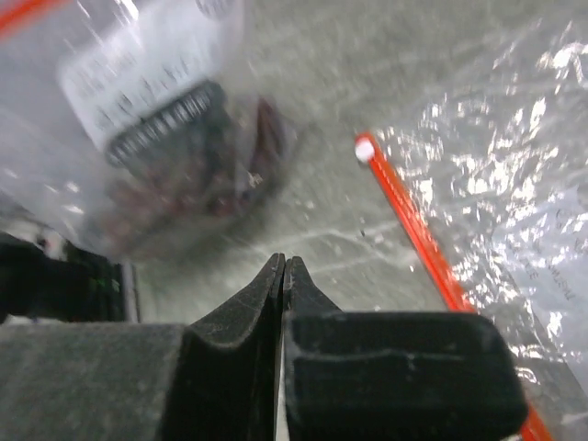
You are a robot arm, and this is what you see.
which farther point (188, 291) vs point (351, 319): point (188, 291)
real distance point (487, 125) to point (240, 162) (cm): 18.0
lens-to-point (139, 185) distance (cm): 25.6
point (487, 125) depth value (cm): 24.7
point (360, 14) depth value (cm): 33.8
spatial distance point (294, 50) to point (351, 319) (cm): 38.0
